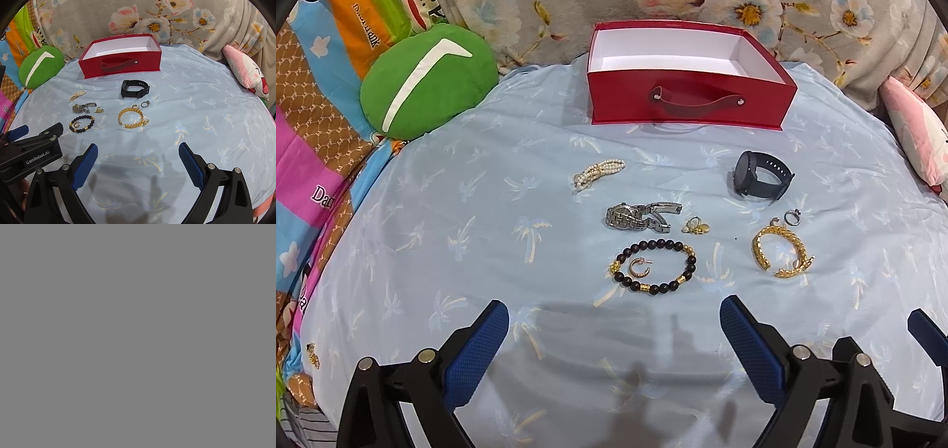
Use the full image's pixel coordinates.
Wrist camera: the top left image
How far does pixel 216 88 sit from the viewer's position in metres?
0.338

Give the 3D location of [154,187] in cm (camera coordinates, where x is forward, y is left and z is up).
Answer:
(15.1, -2.6, -12.1)

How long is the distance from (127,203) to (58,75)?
68.8 cm

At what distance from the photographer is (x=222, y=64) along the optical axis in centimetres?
46.3

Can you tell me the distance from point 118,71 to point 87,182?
1.277ft

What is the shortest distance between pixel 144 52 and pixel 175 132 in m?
0.291

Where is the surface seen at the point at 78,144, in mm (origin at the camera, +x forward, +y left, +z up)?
(205, 133, -64)

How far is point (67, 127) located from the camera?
236 millimetres

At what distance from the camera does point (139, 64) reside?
1.242ft

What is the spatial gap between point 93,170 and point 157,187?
119 mm

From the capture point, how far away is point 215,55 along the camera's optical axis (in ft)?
1.652

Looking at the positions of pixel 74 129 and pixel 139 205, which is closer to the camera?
pixel 139 205

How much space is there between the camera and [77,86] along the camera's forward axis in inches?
14.29

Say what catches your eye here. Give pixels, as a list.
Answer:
- floral blanket (155, 22)
- silver ring (145, 103)
- gold chain bracelet (133, 119)
- pink plush pillow (246, 72)
- black smartwatch (134, 89)

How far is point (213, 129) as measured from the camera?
0.719 feet

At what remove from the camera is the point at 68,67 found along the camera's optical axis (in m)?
0.498

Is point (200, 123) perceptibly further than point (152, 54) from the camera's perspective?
No
